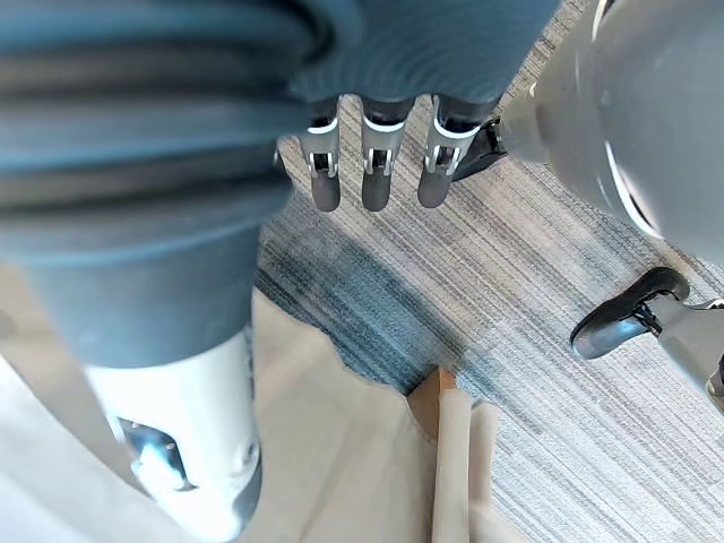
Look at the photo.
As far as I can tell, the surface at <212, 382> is 0.066 metres from the camera.
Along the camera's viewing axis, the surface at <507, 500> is 0.688 metres out.
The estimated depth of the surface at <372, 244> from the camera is 0.614 metres.
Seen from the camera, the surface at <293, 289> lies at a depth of 0.655 metres.
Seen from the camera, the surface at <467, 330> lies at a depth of 0.624 metres.
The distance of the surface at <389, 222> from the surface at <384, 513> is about 0.438 metres.
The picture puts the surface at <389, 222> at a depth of 0.600 metres.
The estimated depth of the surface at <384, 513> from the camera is 0.283 metres.
